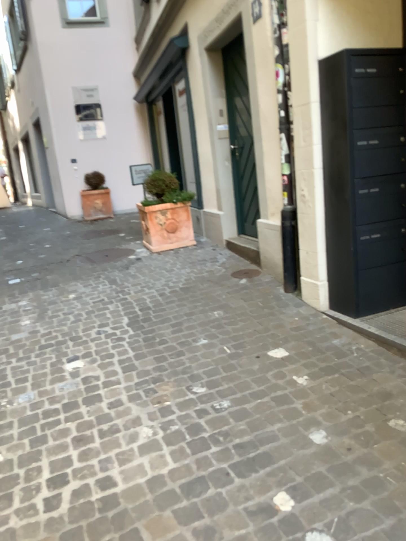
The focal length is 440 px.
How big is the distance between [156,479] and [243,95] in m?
3.91

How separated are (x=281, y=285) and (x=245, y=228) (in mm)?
1300

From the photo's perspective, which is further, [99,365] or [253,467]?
[99,365]

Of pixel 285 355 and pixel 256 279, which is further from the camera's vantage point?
pixel 256 279

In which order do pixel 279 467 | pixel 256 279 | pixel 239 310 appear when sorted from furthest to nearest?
pixel 256 279
pixel 239 310
pixel 279 467

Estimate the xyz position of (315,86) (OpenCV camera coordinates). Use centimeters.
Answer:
(72, -118, 286)

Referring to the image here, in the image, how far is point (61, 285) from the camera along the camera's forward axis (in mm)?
4402

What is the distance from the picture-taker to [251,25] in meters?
3.42

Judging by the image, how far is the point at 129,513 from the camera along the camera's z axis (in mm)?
1674

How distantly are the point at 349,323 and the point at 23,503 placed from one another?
2.16m

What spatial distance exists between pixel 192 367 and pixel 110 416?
60 centimetres

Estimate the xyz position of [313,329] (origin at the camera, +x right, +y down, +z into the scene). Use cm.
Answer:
(73, 41, 297)

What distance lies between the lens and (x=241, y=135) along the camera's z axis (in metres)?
4.80

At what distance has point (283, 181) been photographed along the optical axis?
3.49 m

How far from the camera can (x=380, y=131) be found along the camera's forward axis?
2832mm

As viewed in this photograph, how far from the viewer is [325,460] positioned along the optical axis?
183 centimetres

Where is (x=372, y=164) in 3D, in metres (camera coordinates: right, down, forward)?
(1.08, -0.67, 2.84)

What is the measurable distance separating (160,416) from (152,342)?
84 cm

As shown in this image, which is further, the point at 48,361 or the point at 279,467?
the point at 48,361

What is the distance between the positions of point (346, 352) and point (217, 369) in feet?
2.55

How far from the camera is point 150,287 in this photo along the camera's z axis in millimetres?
4066

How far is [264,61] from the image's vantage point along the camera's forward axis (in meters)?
3.37

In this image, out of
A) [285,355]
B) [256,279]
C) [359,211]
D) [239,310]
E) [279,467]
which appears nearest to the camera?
[279,467]
